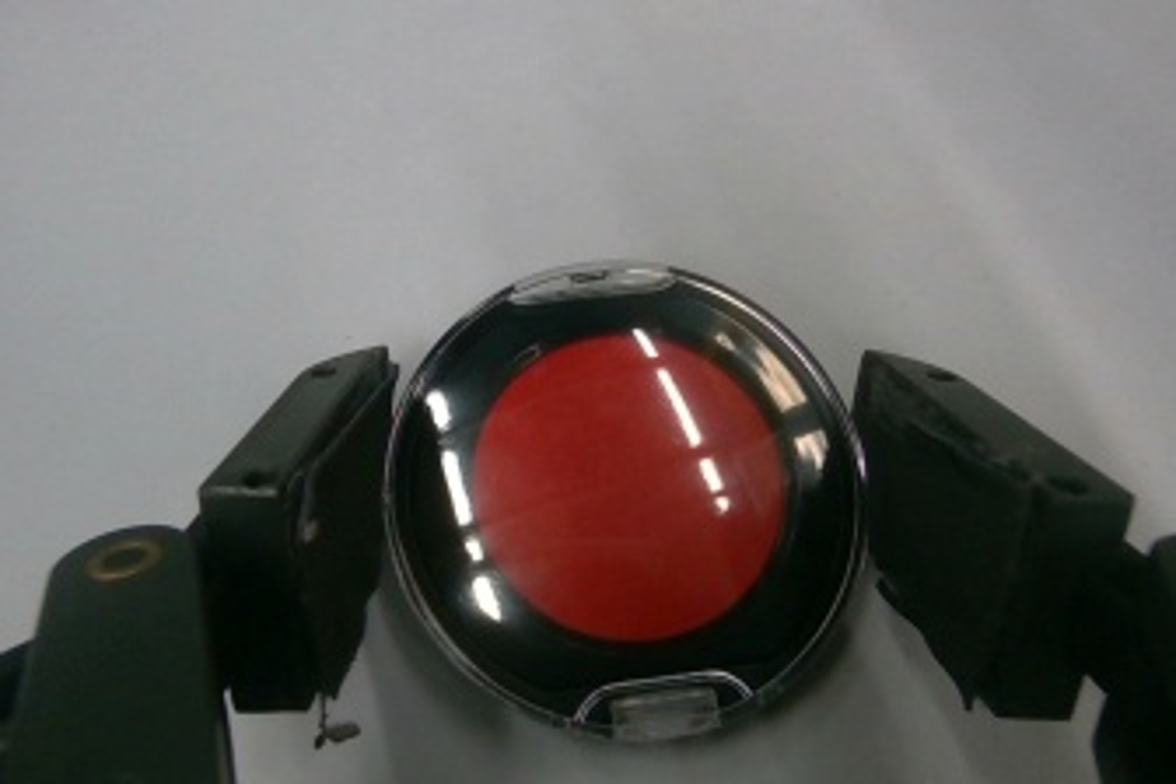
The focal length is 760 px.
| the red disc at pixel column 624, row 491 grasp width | 3 cm. |
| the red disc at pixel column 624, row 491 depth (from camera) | 8 cm. |
